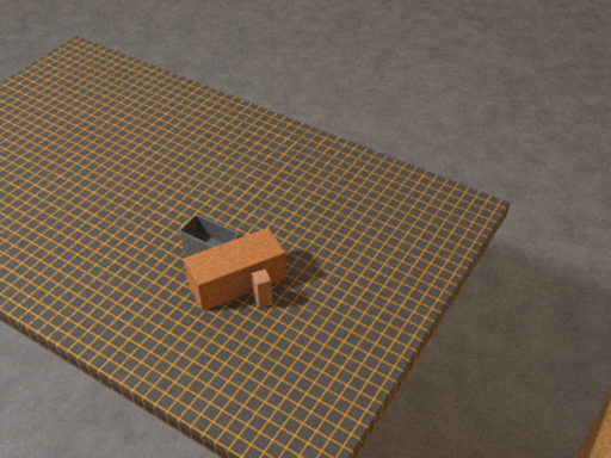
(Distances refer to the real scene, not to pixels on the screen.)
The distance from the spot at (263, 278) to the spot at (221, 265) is 5.8 centimeters.
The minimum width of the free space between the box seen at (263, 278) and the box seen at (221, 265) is 0.9 centimeters.
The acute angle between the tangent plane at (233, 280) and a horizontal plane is 90°.
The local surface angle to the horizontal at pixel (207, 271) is 0°.
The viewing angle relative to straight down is 44°.
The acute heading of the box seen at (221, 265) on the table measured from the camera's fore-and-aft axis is 63°.
